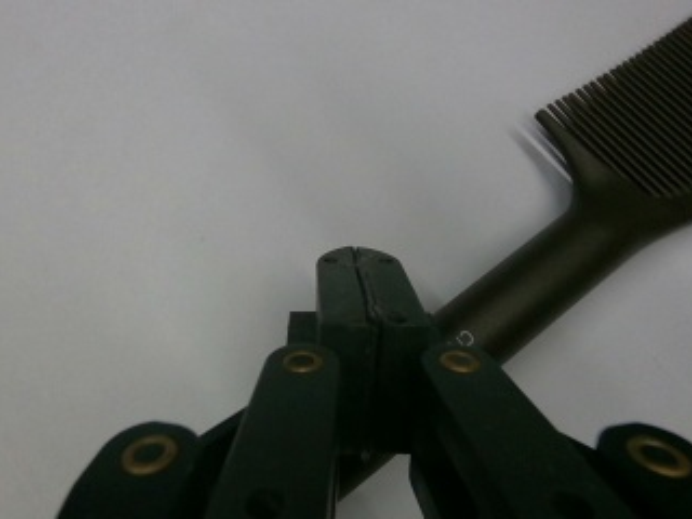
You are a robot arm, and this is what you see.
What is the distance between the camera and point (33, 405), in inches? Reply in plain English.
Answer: Seen from the camera, point (33, 405) lies at a depth of 4.4 inches.
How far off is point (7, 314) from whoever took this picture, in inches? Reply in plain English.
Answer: Looking through the camera, point (7, 314) is about 4.6 inches away.
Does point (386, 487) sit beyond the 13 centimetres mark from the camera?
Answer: no
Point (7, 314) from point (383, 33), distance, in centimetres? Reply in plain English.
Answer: Measured in 3D, the distance from point (7, 314) to point (383, 33) is 13.6 centimetres.
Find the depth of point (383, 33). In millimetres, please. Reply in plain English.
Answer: From the lens, point (383, 33) is about 149 millimetres away.
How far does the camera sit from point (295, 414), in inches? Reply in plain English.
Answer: Point (295, 414) sits 2.3 inches from the camera.
